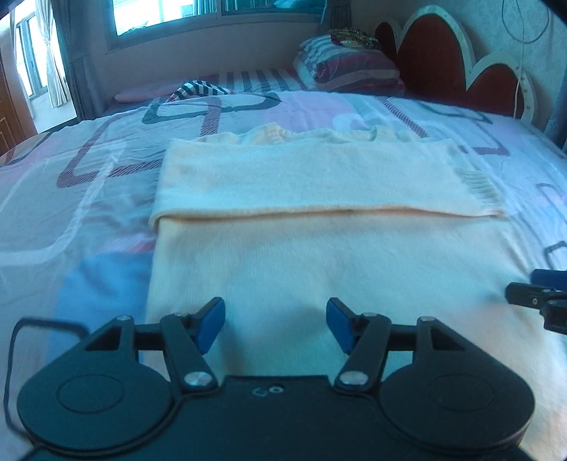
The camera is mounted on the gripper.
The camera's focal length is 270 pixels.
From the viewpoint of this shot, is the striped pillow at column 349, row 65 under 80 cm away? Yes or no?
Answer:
No
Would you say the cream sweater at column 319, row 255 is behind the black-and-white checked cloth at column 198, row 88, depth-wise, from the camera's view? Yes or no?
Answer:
No
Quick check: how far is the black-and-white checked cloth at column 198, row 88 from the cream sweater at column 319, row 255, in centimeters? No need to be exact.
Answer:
89 cm
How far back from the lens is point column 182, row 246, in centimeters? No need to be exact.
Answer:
20 cm
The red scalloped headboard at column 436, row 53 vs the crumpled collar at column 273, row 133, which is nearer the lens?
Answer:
The crumpled collar
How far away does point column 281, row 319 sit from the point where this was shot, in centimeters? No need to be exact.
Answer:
16 cm
